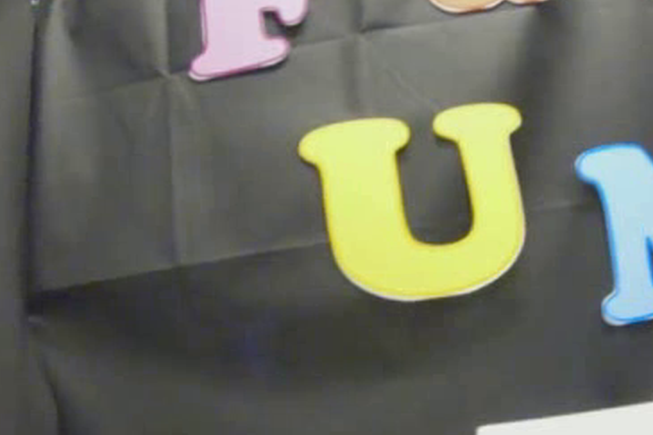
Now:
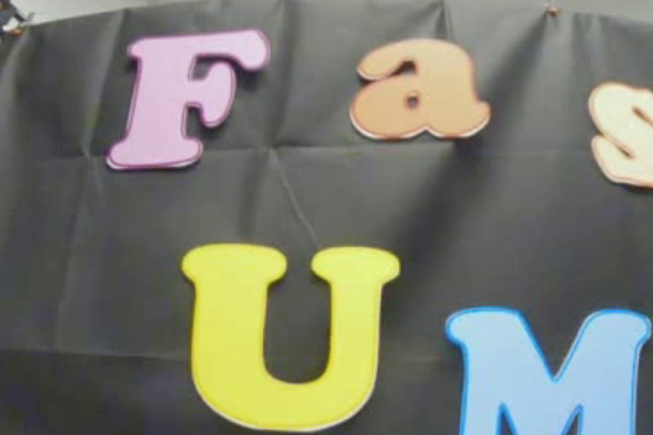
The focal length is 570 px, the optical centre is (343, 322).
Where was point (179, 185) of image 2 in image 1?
[273, 83]
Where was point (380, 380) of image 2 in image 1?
[528, 227]
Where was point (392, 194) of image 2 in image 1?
[489, 58]
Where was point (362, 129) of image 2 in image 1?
[443, 6]
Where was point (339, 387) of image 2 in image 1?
[490, 240]
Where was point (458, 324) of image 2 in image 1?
[588, 164]
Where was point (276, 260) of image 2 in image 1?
[397, 128]
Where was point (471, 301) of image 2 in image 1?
[593, 142]
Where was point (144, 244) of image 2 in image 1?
[250, 143]
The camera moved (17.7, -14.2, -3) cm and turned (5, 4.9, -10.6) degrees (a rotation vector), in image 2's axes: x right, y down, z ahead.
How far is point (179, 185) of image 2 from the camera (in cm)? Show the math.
Same point in image 1: (273, 83)
Lens distortion: too large to triangulate
Depth by eye ≈ 99.0 cm
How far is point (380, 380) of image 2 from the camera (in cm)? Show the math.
Same point in image 1: (528, 227)
Lens distortion: too large to triangulate
Depth by eye ≈ 90.5 cm
